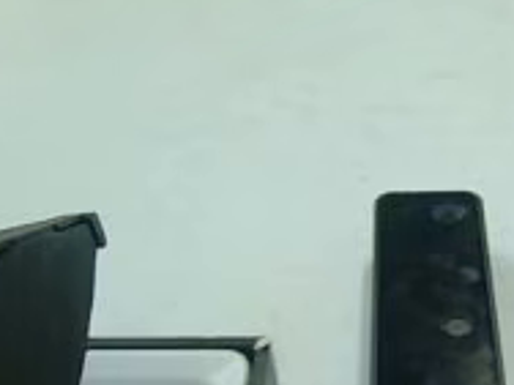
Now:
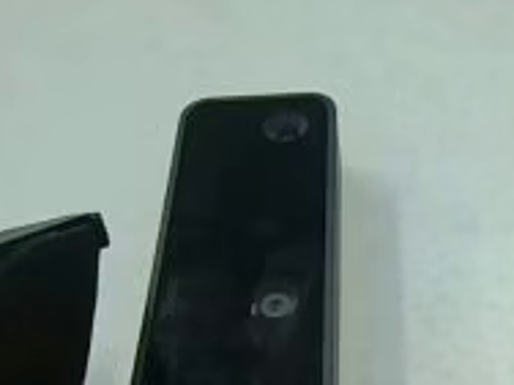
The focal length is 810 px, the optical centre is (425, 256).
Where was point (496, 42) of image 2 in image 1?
out of view
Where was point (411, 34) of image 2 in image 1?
out of view
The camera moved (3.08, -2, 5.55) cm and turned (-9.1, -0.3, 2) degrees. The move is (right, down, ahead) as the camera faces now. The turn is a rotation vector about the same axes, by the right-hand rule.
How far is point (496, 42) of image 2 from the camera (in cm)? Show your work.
In image 1: out of view, so can't triangulate
Depth ~ 18.2 cm
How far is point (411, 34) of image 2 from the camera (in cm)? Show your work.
In image 1: out of view, so can't triangulate
Depth ~ 18.4 cm
